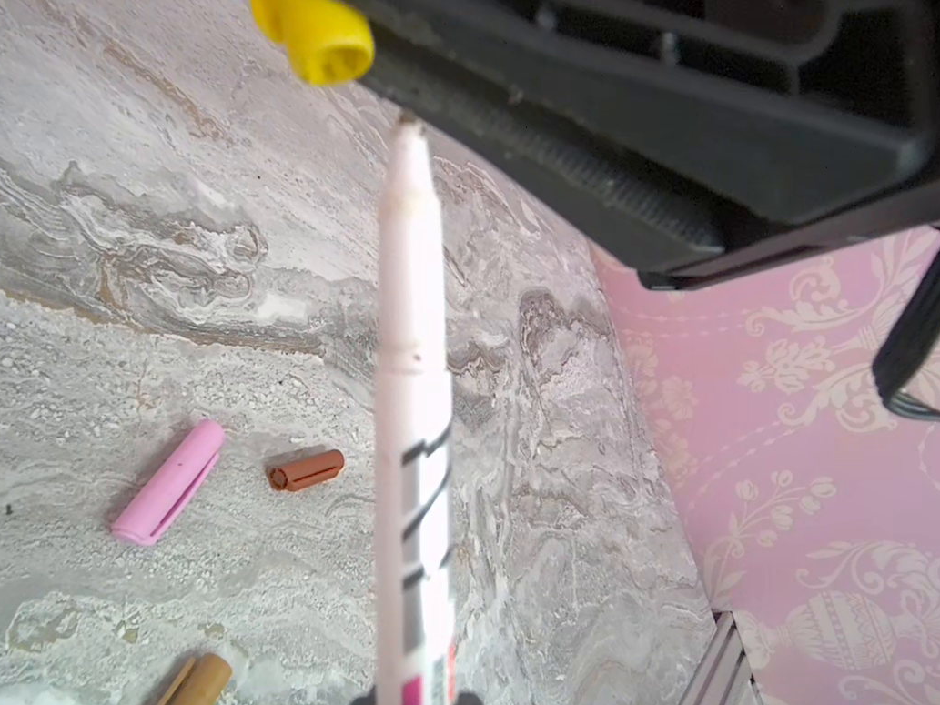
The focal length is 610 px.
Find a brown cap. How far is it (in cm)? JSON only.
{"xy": [320, 467], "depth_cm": 30.6}
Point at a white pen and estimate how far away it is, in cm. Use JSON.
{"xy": [411, 398], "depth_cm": 7.8}
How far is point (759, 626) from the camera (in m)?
0.720
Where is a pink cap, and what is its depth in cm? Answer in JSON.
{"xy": [163, 497], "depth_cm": 23.9}
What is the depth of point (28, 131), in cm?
25.3
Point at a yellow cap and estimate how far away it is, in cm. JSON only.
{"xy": [320, 27], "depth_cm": 7.7}
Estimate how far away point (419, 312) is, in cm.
7.8
